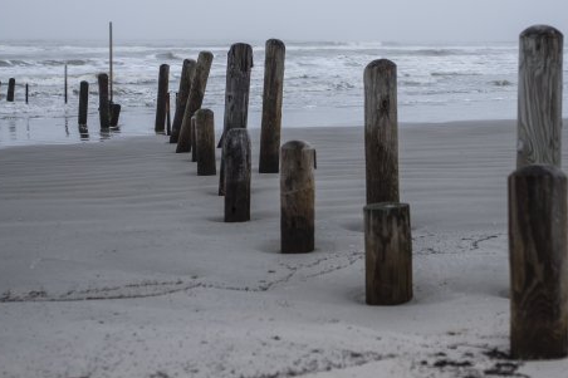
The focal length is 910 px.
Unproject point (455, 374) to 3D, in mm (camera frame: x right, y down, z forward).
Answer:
(609, 658, 3235)

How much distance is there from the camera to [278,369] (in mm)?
3388

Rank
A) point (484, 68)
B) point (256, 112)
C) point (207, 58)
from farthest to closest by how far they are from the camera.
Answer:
point (484, 68) → point (256, 112) → point (207, 58)

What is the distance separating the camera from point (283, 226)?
5692 millimetres

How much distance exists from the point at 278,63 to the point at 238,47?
2.16ft

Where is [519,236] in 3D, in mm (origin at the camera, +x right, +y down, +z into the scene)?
(857, 173, 3287)

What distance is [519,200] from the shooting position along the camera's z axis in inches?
128

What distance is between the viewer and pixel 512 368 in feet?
10.7

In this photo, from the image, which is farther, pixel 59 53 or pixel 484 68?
pixel 59 53

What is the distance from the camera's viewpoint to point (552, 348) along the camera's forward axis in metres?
3.32

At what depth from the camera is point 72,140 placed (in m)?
14.4

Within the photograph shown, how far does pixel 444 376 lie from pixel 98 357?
1.35 m

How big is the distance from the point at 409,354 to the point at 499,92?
23.8 meters

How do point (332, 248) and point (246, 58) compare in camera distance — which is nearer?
point (332, 248)

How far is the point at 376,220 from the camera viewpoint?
433 centimetres

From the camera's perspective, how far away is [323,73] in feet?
113

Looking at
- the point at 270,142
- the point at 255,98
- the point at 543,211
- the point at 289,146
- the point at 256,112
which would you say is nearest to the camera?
the point at 543,211

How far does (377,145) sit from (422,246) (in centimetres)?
73

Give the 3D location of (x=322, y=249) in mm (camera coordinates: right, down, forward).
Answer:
(245, 381, 5795)

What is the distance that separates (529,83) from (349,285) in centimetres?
141

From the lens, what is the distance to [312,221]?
5729mm

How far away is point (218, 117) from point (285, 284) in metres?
13.8

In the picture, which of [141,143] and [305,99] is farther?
[305,99]
